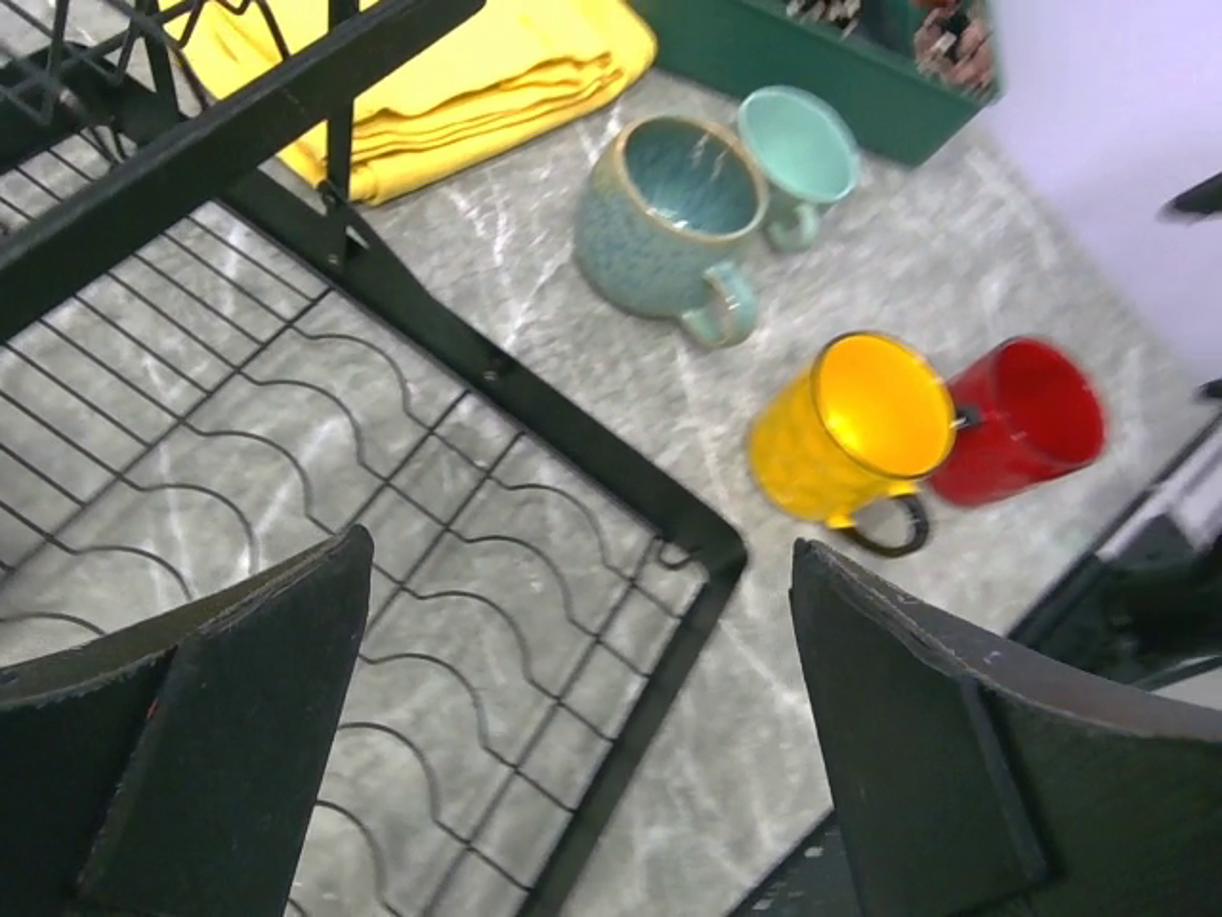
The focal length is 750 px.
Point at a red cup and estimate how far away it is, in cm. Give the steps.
Position in the image: (1041, 425)
Edge pixels: (982, 358), (1031, 486)
Span in the image = sqrt((1031 - 982)^2 + (486 - 358)^2) = 137 px
True span ≈ 8.3 cm
Depth = focal length * true span / span in the image = 750 * 8.3 / 137 = 45.4 cm
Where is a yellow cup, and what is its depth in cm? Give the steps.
Position in the image: (860, 428)
Edge pixels: (822, 520), (904, 345)
Span in the image = sqrt((904 - 822)^2 + (520 - 345)^2) = 193 px
True span ≈ 10.9 cm
Depth = focal length * true span / span in the image = 750 * 10.9 / 193 = 42.4 cm
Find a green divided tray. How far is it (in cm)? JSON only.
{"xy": [736, 46], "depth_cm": 54.1}
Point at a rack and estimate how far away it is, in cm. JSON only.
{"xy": [235, 383], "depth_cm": 37.9}
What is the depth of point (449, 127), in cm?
45.7
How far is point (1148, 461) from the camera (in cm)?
58.6
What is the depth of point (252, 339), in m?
0.387
